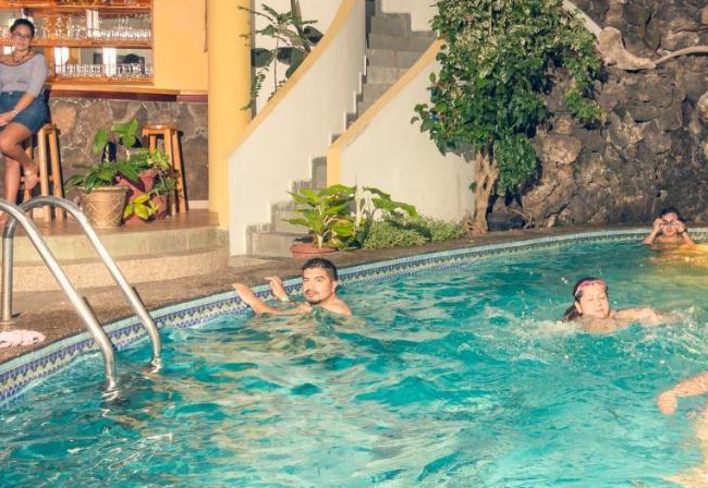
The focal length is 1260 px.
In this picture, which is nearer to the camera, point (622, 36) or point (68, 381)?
point (68, 381)

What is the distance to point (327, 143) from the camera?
14.5 meters

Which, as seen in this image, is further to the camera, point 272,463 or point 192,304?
point 192,304

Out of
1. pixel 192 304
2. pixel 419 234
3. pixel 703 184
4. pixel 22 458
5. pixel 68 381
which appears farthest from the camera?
pixel 703 184

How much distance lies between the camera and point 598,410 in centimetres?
727

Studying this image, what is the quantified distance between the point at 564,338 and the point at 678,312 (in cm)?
145

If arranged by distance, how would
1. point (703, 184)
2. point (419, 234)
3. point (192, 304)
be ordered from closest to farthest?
point (192, 304) < point (419, 234) < point (703, 184)

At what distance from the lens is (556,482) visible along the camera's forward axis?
604 centimetres

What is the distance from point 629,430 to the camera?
682 centimetres

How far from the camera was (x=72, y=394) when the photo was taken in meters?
7.49

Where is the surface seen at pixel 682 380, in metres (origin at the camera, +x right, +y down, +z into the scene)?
(2.07, 0.86, 7.78)

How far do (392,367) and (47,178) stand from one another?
230 inches

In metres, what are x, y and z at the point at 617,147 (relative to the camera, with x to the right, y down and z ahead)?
(3.56, -1.31, 16.96)

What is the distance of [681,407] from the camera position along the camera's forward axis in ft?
23.0

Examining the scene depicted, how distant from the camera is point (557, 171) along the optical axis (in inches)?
641

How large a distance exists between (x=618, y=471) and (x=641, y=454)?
0.92 ft

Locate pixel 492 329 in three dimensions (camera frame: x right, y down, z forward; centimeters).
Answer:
(108, 66, 977)

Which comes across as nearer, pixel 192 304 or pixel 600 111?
pixel 192 304

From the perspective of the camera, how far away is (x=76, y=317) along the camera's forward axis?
8770 mm

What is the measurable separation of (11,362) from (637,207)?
11.5 m

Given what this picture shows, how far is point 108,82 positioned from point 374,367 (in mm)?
7805

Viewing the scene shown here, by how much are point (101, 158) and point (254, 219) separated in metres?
1.89

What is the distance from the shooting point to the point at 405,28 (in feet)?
56.6
